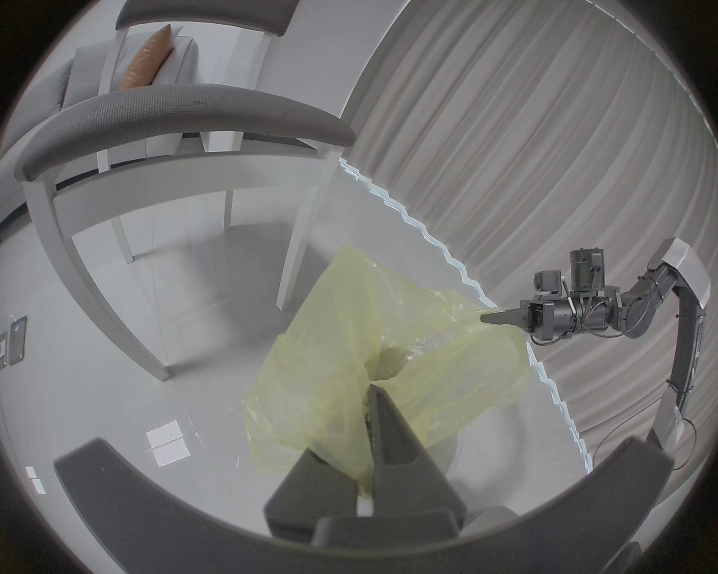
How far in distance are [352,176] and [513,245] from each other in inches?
54.60

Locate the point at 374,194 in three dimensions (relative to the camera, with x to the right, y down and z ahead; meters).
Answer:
(0.108, -0.754, 1.478)

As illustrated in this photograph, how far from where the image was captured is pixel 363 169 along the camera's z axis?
1556mm

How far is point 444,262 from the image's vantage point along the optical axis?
1.235 metres

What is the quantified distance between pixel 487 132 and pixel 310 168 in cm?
138.8

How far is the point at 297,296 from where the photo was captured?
0.557m

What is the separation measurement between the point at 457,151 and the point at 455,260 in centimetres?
74.7

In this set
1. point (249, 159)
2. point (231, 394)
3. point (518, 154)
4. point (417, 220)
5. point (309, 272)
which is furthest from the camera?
point (417, 220)

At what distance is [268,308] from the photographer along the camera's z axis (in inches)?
19.16

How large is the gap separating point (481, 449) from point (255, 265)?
0.963 meters

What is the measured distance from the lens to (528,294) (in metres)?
1.003

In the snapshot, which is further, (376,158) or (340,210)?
(376,158)

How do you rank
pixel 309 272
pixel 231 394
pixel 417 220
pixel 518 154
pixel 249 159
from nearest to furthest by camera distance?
pixel 249 159, pixel 231 394, pixel 309 272, pixel 518 154, pixel 417 220

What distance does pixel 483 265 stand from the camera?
1.154 metres

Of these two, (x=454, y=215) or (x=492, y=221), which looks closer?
(x=492, y=221)

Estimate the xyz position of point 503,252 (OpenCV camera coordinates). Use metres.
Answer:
(0.902, -0.227, 1.051)

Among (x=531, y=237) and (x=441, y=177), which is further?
(x=441, y=177)

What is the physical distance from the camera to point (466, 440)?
47.3 cm

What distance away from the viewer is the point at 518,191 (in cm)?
88.0

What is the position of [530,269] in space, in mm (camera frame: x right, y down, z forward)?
(1045, -115, 954)

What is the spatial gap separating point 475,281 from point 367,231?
0.839 metres

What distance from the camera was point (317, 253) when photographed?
71.5 centimetres

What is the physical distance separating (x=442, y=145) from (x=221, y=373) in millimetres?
1686
